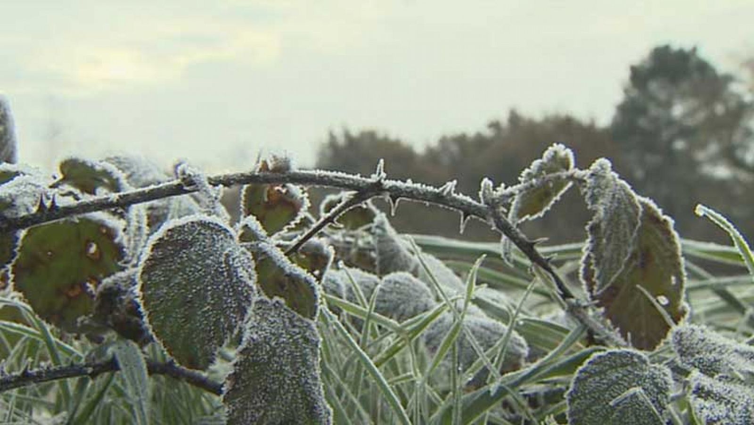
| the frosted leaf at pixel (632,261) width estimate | 3 centimetres |
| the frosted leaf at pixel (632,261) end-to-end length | 6 centimetres |
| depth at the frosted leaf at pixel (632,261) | 42 centimetres |
